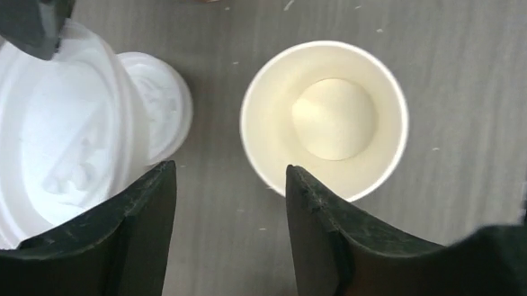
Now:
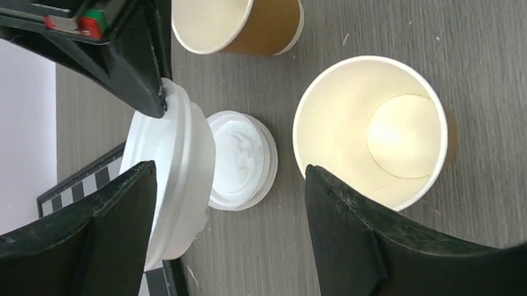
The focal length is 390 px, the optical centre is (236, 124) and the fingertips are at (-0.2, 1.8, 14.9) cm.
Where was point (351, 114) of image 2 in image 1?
[288, 90]
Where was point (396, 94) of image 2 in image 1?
[331, 76]
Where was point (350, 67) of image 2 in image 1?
[318, 49]
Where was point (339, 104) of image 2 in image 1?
[285, 81]
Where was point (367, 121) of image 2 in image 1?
[297, 97]
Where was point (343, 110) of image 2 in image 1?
[285, 86]
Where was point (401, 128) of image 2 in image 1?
[328, 109]
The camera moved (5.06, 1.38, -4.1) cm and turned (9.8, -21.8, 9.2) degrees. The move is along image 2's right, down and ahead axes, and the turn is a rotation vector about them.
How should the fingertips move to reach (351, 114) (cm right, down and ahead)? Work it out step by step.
Match in image 1: (288, 90)
Lens distortion: small
With the camera's turn undone = (288, 90) rotated by (-9.8, 21.8, -9.2) degrees = (453, 135)
Disparity in x = 453 - 351 = 102 px
Pixels from centre = 453 - 236 = 217 px
Depth = (focal length · move right - pixels from centre · move ahead) / disparity = (390 · 5.06 - 217 · (-4.1)) / 102 = (1973.4 - (-889.7)) / 102 = 2863.1 / 102 = 28.1 cm
Right of the camera = (x - centre x) · depth / focal length = (351 - 236) · 28.1 / 390 = 8.3 cm
Down from the camera = (y - centre y) · depth / focal length = (114 - 124) · 28.1 / 390 = -0.7 cm
From the fingertips = (right, down, depth) - fingertips = (8.3, -0.7, 28.1) - (-0.2, 1.8, 14.9) = (8.5, -2.5, 13.2) cm
Would the fingertips close on that exact spot? no
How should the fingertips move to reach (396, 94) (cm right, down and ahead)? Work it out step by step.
Match in image 1: (331, 76)
Lens distortion: small
With the camera's turn undone = (331, 76) rotated by (-9.8, 21.8, -9.2) degrees = (506, 110)
Disparity in x = 506 - 396 = 110 px
Pixels from centre = 506 - 236 = 270 px
Depth = (focal length · move right - pixels from centre · move ahead) / disparity = (390 · 5.06 - 270 · (-4.1)) / 110 = (1973.4 - (-1107)) / 110 = 3080.4 / 110 = 28.0 cm
Right of the camera = (x - centre x) · depth / focal length = (396 - 236) · 28.0 / 390 = 11.5 cm
Down from the camera = (y - centre y) · depth / focal length = (94 - 124) · 28.0 / 390 = -2.2 cm
From the fingertips = (right, down, depth) - fingertips = (11.5, -2.2, 28.0) - (-0.2, 1.8, 14.9) = (11.7, -4.0, 13.1) cm
Would the fingertips close on that exact spot? no
